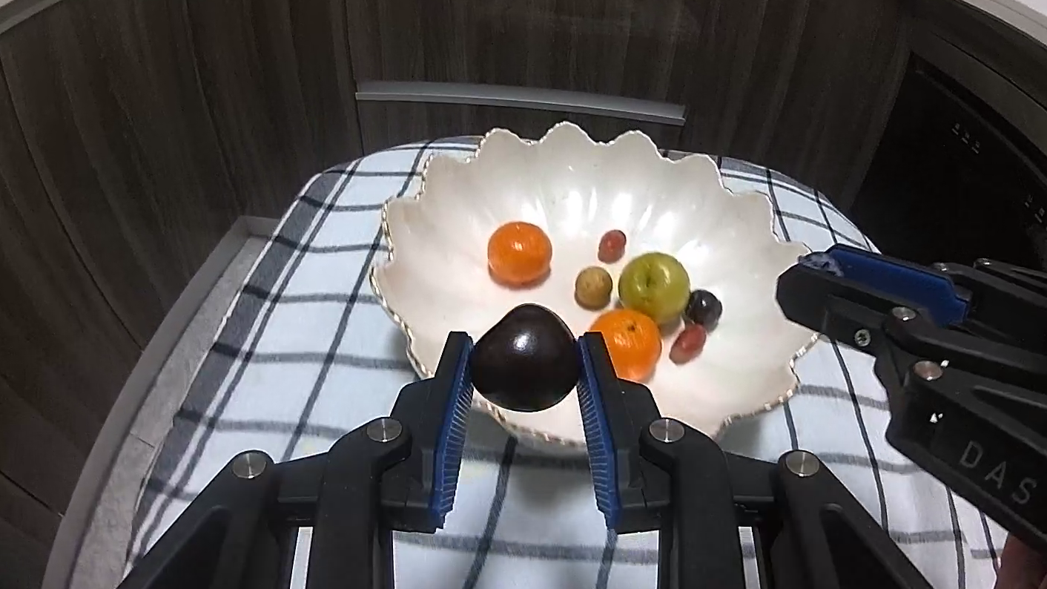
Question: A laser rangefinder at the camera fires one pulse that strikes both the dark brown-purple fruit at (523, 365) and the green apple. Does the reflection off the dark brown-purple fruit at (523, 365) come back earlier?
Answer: yes

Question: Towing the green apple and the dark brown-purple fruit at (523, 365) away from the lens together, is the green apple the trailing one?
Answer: no

